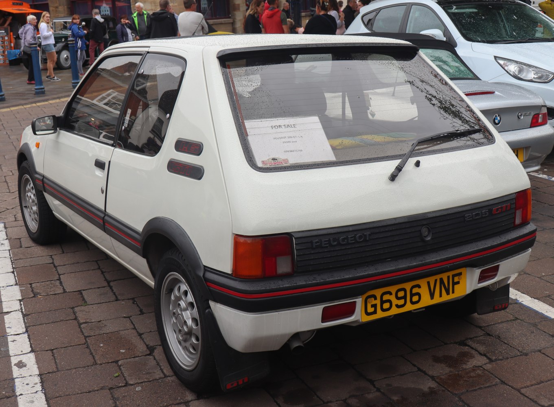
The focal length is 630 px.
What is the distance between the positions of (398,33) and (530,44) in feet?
5.88

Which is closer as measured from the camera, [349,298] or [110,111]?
[349,298]

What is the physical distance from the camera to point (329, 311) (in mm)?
2664

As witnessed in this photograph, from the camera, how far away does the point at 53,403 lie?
9.91 feet

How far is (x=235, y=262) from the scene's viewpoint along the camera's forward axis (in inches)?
101

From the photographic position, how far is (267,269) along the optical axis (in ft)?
8.38

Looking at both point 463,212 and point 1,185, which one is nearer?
point 463,212

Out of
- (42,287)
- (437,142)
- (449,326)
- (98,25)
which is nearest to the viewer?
(437,142)

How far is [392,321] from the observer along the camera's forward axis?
12.4ft

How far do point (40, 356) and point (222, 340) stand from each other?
4.31ft

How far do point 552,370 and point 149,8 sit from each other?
25187mm

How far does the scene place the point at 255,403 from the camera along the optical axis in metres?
2.97

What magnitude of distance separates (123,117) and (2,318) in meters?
1.52

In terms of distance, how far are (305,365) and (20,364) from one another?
1.53 m

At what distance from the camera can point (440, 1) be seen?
8.38 meters

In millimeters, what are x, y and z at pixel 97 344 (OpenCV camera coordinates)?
(-1023, 803, 3592)

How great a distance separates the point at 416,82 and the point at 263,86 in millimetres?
892

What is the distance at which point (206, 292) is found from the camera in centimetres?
270

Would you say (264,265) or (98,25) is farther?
(98,25)

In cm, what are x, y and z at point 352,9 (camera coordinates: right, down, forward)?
(190, -491, 1593)

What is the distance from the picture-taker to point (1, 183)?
739cm

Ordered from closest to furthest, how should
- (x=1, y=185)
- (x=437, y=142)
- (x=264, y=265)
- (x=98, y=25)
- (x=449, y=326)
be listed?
(x=264, y=265)
(x=437, y=142)
(x=449, y=326)
(x=1, y=185)
(x=98, y=25)

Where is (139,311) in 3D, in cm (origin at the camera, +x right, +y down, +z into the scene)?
(-88, 69, 403)
